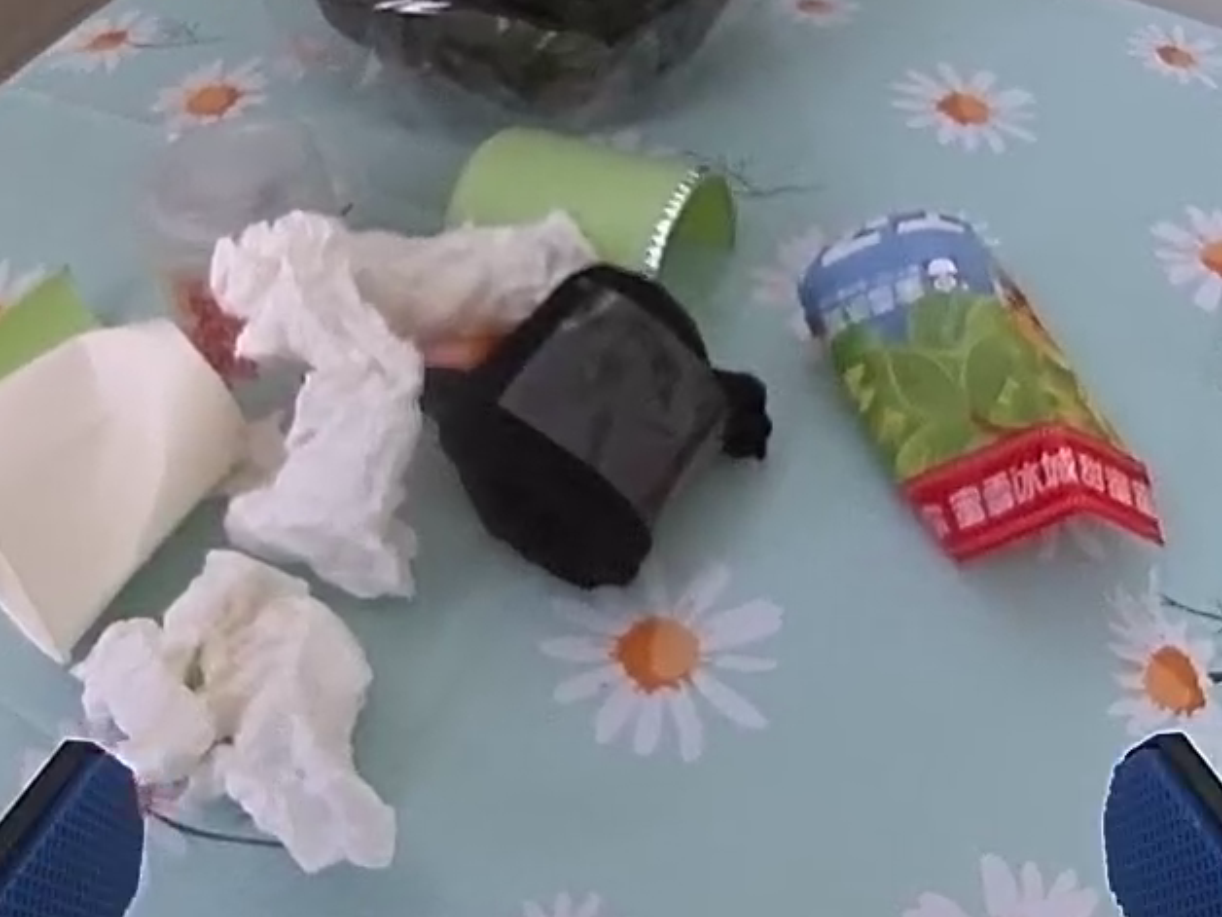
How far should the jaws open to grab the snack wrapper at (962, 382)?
6.1 centimeters
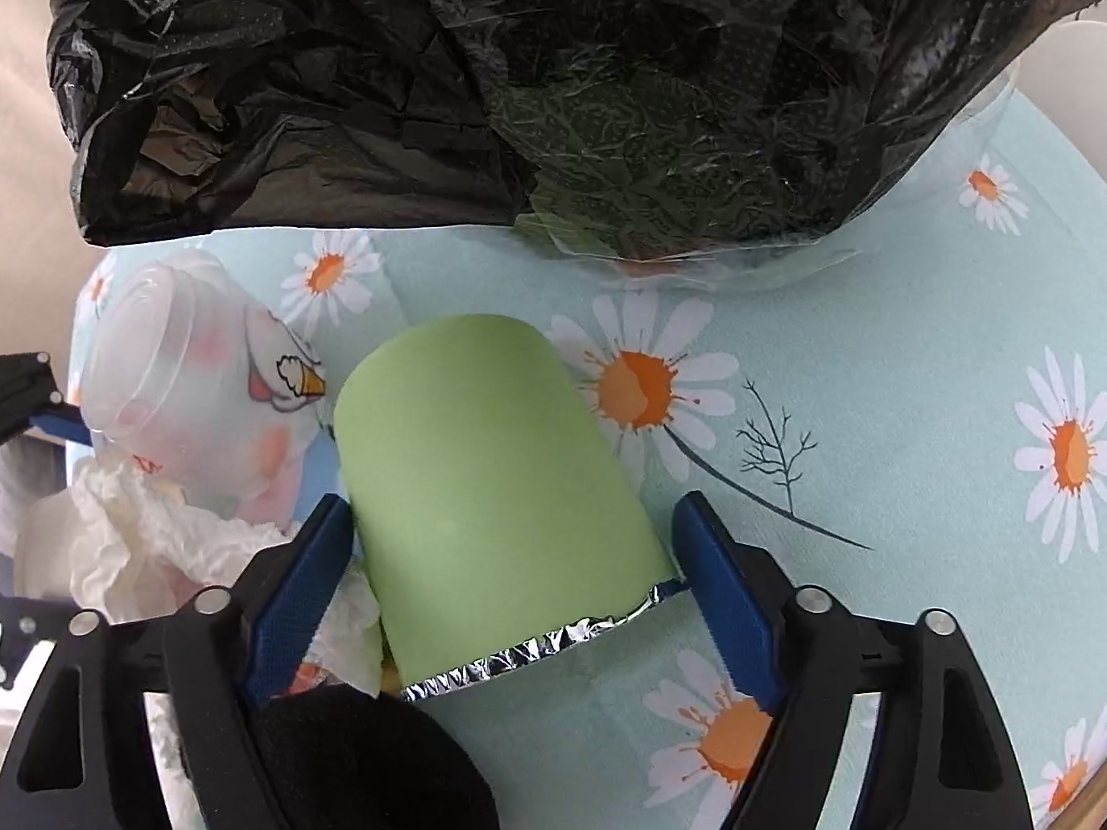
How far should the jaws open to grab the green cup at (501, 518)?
5.9 centimeters
